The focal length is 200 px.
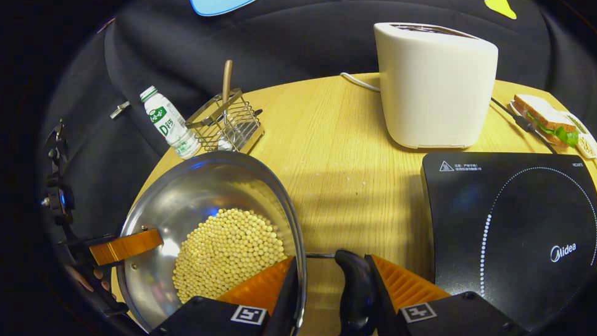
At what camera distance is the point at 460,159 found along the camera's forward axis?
0.443 ft

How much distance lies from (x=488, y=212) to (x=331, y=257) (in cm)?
14.5

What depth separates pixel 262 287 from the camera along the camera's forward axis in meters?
0.09

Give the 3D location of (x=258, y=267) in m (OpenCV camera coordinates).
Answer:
(-0.043, 0.109, 0.170)

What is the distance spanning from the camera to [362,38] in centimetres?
44.8

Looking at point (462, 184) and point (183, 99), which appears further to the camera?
point (183, 99)

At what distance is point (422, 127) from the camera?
186 mm

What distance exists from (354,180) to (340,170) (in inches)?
1.02

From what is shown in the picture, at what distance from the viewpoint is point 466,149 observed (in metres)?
0.19

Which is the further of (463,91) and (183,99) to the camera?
(183,99)

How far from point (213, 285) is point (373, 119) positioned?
0.34 m

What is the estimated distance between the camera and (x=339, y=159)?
253 mm

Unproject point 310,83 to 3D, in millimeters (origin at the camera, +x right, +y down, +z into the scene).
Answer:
(23, -248, 474)

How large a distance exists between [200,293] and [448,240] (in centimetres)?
24.6

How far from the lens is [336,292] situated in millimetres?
140

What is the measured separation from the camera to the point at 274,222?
7.62 inches

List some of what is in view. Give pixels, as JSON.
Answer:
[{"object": "induction cooktop", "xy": [515, 224]}]

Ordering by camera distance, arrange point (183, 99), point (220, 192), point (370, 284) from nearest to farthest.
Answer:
point (370, 284) → point (220, 192) → point (183, 99)
